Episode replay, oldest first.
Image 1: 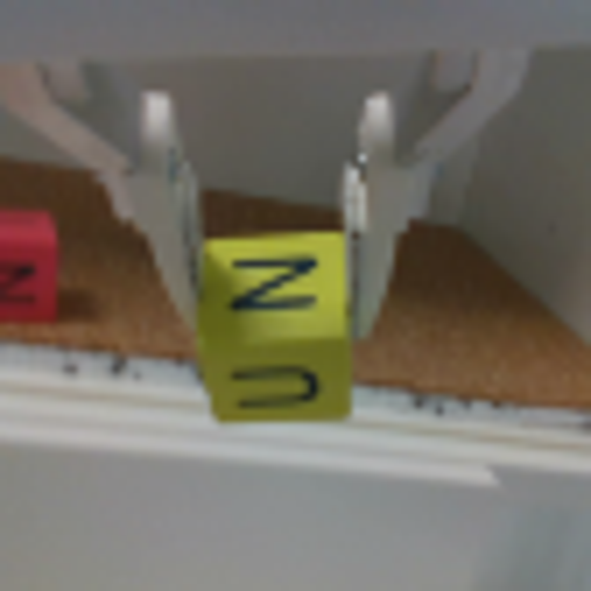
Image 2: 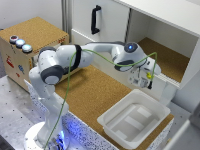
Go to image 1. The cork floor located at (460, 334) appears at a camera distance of 0.370 m.
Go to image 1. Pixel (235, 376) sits 0.177 m from the camera.
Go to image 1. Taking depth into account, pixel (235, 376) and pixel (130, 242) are 0.256 m apart.
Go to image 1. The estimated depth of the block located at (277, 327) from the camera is 0.168 m.
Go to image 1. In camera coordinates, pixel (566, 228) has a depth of 0.428 m.
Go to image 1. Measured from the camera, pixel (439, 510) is 0.272 m away.
